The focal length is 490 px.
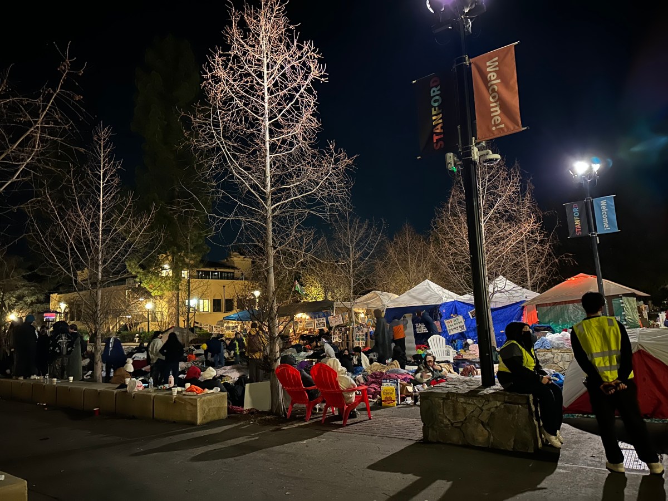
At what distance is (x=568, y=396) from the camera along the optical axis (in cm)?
759

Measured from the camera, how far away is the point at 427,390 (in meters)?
6.26

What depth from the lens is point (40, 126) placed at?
6.26 metres

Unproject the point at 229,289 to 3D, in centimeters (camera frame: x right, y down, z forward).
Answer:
(-1002, 375, 4634)

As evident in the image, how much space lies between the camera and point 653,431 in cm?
627

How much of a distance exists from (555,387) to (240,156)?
21.2 ft

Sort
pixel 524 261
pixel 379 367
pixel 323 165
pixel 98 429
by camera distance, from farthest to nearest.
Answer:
1. pixel 524 261
2. pixel 379 367
3. pixel 323 165
4. pixel 98 429

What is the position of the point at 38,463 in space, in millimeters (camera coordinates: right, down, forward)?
(-3595, 2587, 5898)

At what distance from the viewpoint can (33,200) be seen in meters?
6.68

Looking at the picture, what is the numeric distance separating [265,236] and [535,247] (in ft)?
62.2

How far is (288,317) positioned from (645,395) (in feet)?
19.1

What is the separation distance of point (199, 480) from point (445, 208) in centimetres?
1882

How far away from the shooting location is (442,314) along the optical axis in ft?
70.1

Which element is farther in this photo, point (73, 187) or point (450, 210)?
point (450, 210)

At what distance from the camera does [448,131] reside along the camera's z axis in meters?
6.79

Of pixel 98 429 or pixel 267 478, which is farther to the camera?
pixel 98 429

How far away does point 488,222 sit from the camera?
17438mm

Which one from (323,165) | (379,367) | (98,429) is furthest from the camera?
(379,367)

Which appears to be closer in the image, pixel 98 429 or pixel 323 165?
pixel 98 429

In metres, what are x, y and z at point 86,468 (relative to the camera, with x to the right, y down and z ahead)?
(-2.84, 2.50, 5.55)

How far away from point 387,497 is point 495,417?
1.98 metres

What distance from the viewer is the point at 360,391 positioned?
25.2ft

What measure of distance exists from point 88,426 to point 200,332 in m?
24.1
